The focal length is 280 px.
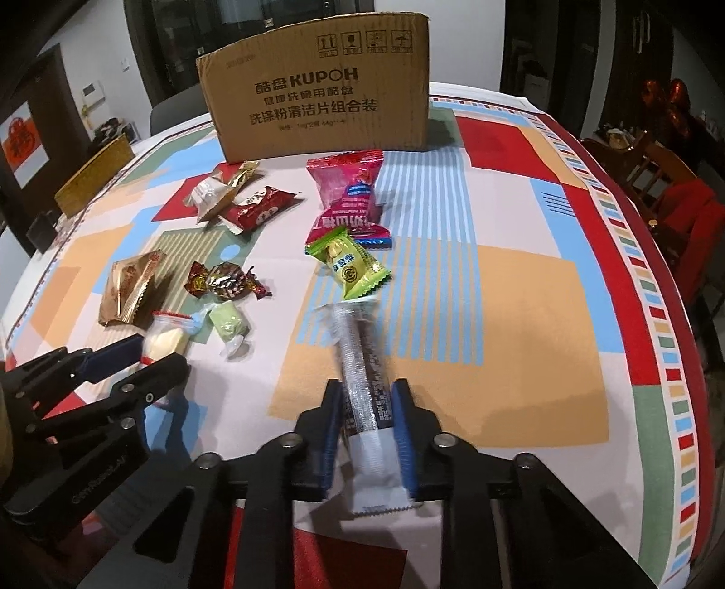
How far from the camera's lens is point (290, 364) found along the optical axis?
0.462 ft

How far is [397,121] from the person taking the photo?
8.70 inches

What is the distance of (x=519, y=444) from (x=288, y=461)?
0.340 ft

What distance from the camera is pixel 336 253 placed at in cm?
15.8

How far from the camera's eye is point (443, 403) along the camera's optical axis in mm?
123

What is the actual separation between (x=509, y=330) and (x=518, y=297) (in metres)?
0.025

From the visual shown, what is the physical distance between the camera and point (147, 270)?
161 millimetres

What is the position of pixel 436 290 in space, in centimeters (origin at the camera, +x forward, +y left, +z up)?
(15.8, -4.0, 1.2)

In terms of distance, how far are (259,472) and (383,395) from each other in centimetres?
6.2

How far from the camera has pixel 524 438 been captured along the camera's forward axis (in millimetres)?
108

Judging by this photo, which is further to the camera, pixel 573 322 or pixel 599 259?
pixel 599 259

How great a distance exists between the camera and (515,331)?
14.0 cm

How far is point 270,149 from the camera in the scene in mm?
260

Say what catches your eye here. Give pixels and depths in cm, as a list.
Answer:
- dark stick [362, 385]: 11.4 cm
- pink bag [351, 194]: 16.9 cm

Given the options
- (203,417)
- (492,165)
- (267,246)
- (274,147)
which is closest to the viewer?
(203,417)

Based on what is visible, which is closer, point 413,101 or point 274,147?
point 413,101

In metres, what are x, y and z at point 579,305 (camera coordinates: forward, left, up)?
(0.144, -0.138, 0.004)

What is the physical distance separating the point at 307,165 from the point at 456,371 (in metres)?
0.173
